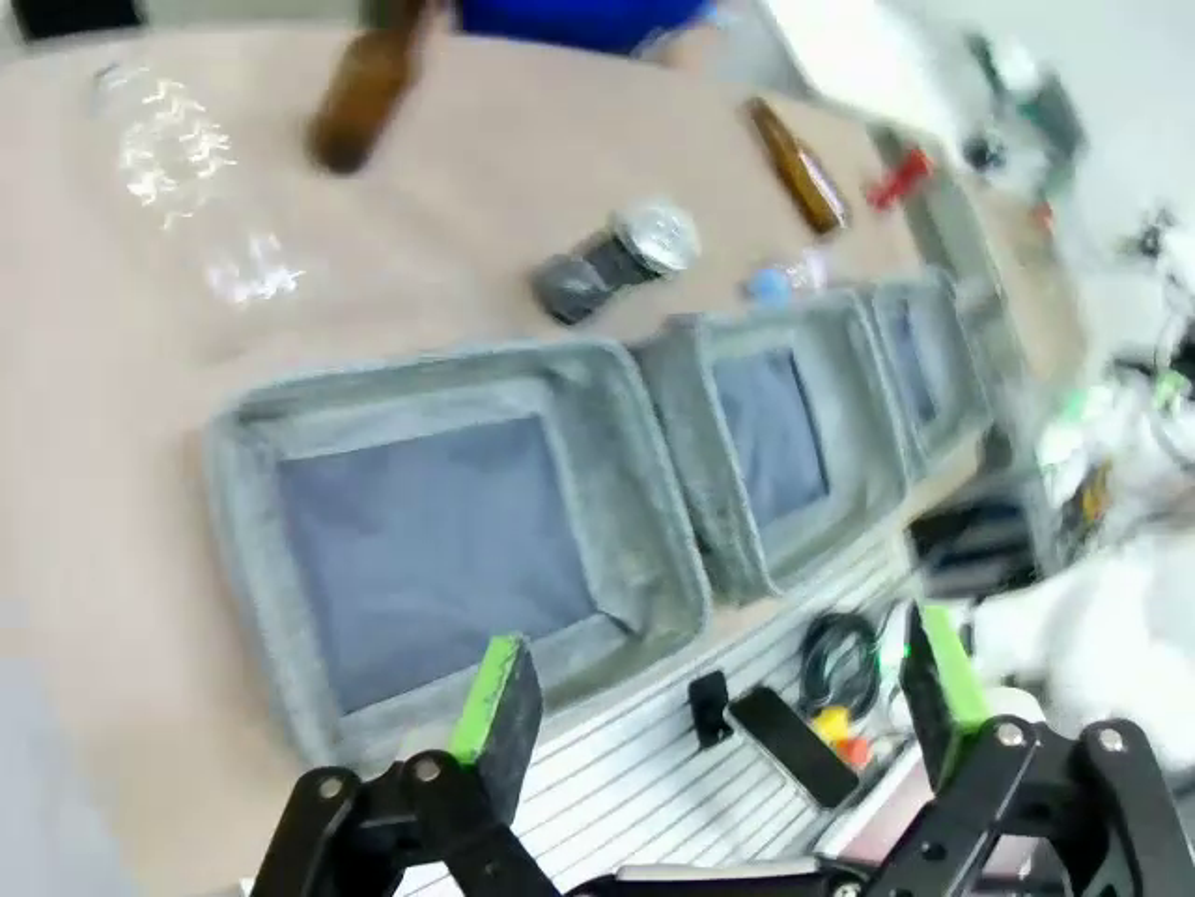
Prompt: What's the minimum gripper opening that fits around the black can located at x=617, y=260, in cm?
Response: 4.6 cm.

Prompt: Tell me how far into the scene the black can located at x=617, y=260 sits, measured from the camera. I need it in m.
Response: 0.458 m.

